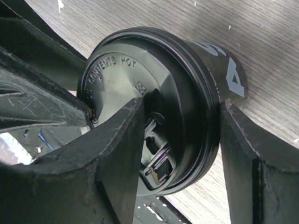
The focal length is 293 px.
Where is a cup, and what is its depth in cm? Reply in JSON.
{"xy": [229, 75], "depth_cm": 20.4}
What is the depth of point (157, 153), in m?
0.137
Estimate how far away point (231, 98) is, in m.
0.203
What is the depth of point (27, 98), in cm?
15.2
